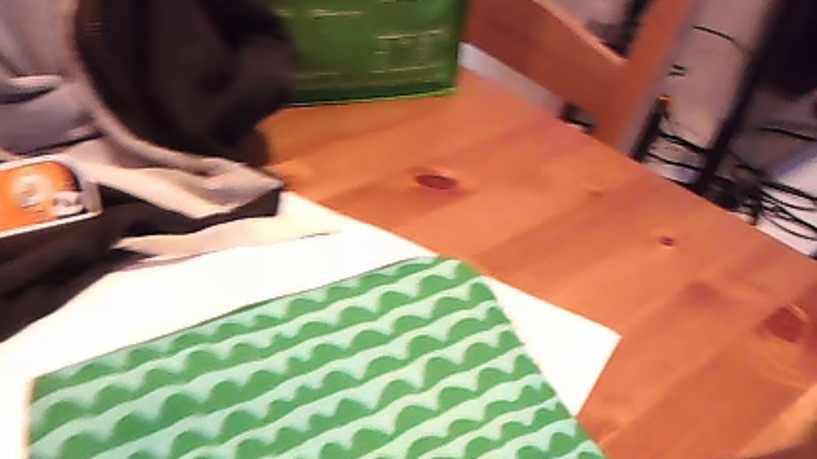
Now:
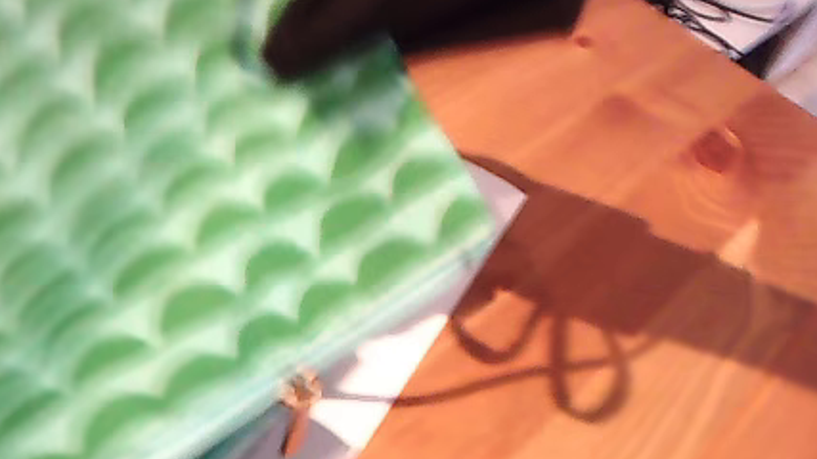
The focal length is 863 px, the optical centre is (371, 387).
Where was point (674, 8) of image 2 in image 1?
[764, 202]
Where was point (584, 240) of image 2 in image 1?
[673, 395]
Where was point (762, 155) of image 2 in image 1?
out of view
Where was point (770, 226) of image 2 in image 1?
out of view
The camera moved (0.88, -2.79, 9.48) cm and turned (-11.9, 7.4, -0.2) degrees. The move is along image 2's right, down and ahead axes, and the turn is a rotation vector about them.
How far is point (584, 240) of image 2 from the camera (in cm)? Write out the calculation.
In image 1: (673, 395)
Lens distortion: small
Without the rotation = (673, 395) rotated by (11.9, -7.4, 0.2) degrees = (557, 217)
Disparity in x = 557 - 584 = -27 px
Pixels from centre = 557 - 371 = 186 px
Depth = (focal length × move right - pixels from centre × move ahead) / disparity = (863 × 0.88 - 186 × 9.48) / (-27) = (759.44 - 1763.28) / (-27) = -1003.84 / (-27) = 37.2 cm
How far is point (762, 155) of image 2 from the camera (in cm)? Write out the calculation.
In image 1: out of view, so can't triangulate
Estimated depth ≈ 43.5 cm
